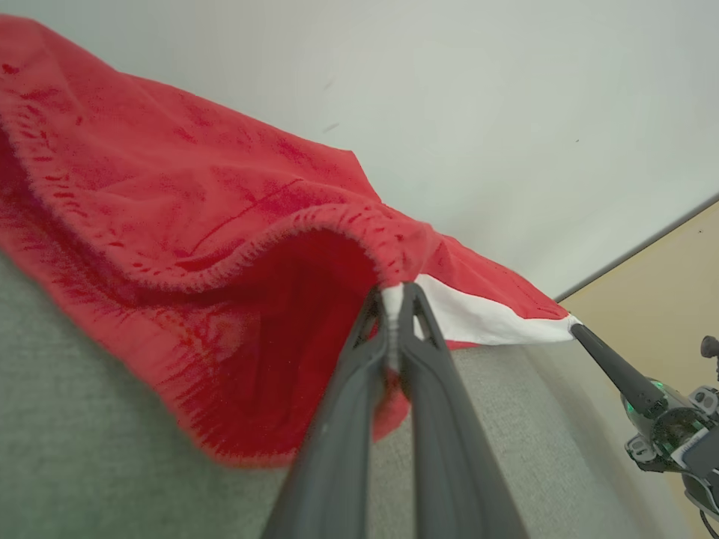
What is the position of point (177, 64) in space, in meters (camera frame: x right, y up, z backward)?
(-0.153, 0.171, -0.305)

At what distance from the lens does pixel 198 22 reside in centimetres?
28.6

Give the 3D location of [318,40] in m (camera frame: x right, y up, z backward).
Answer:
(-0.039, 0.213, -0.333)

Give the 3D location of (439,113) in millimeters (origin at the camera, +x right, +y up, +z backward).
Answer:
(98, 196, -449)

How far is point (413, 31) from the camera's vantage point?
0.359 m

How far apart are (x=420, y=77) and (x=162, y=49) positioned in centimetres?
25.8

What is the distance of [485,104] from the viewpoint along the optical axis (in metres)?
0.450

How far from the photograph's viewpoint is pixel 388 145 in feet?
1.524

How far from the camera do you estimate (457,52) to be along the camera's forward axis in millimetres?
393

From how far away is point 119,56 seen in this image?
28.6 cm

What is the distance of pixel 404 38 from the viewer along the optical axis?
1.189ft

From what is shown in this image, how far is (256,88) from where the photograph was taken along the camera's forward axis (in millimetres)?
353

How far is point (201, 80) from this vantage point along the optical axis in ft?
1.061
